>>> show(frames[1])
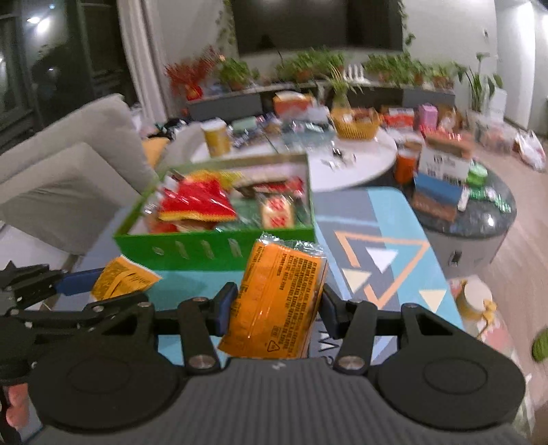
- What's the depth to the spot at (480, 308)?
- 46.4 centimeters or so.
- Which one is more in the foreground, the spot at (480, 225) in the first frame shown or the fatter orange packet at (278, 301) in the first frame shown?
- That would be the fatter orange packet at (278, 301) in the first frame shown.
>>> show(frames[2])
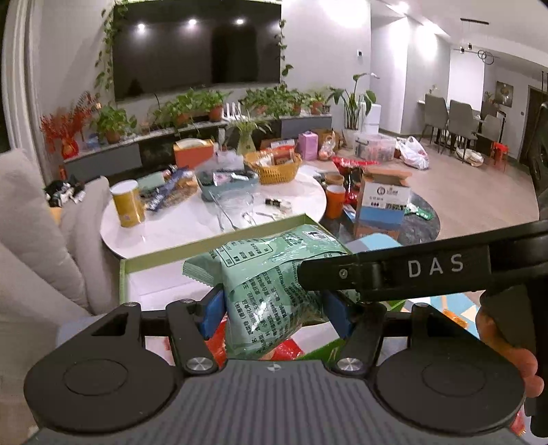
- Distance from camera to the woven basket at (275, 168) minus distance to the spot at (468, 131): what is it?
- Roughly -184.7 centimeters.
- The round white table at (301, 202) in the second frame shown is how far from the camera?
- I'd estimate 78.6 centimeters.
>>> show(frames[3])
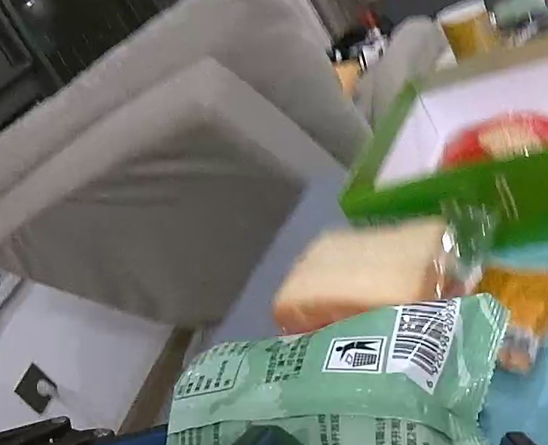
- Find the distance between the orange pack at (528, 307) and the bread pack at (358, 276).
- About 9.8 centimeters apart.
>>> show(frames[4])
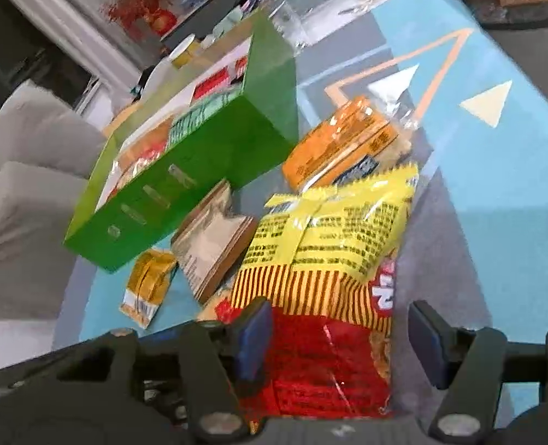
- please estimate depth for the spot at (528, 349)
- Around 7.7 centimeters.
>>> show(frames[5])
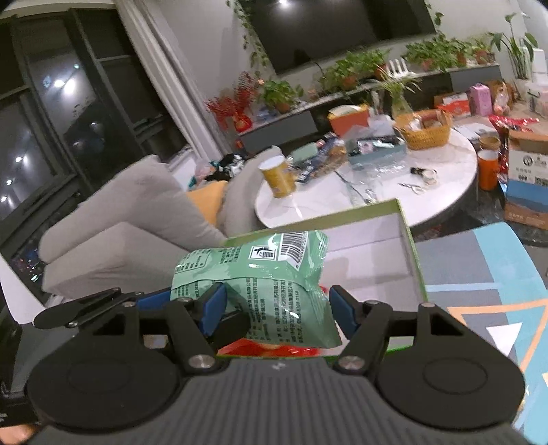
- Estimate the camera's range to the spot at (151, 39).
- Estimated at 156.4 centimeters.
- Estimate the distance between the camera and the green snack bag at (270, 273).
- Depth: 14.0 centimeters.
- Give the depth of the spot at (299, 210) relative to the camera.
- I'd estimate 72.5 centimeters.
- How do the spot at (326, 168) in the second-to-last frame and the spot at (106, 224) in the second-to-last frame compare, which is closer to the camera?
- The spot at (326, 168) in the second-to-last frame sits closer.
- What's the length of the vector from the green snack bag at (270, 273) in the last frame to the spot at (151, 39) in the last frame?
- 245.4 centimeters
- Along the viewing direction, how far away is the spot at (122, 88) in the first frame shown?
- It's about 168.8 centimeters away.
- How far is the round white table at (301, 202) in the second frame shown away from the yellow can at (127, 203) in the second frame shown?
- Around 51.6 centimeters, point to point.
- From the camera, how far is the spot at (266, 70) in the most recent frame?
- About 199.1 centimeters from the camera.
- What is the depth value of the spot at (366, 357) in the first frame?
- The spot at (366, 357) in the first frame sits about 5.7 centimeters away.
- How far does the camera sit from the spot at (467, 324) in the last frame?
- I'd say 19.7 centimeters.
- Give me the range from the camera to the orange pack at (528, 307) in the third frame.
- That's 27.1 centimeters.
